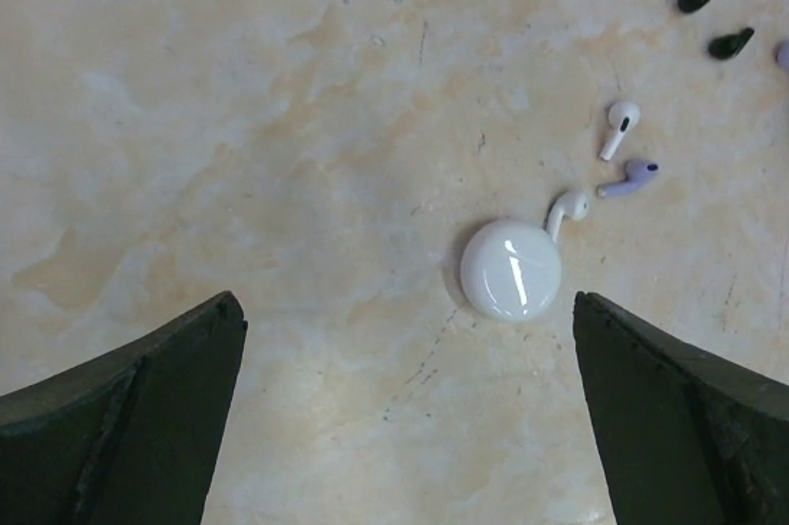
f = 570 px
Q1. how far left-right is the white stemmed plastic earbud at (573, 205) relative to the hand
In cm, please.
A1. 8.1 cm to the right

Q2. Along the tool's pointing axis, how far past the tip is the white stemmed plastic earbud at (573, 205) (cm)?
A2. Roughly 11.0 cm

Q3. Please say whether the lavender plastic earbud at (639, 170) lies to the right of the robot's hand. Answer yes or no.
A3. Yes

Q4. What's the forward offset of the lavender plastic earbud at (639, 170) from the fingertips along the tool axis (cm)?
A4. Roughly 13.0 cm

